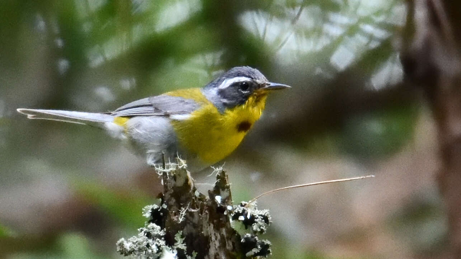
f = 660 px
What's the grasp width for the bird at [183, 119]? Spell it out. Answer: Four centimetres
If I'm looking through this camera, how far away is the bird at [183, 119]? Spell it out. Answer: Thirty-one centimetres
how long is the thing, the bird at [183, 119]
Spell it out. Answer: Thirteen centimetres
